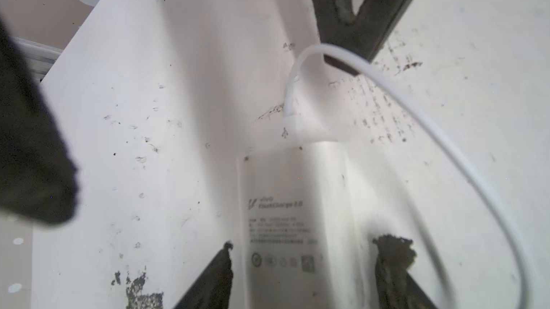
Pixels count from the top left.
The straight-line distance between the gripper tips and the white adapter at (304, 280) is 0.010 m.
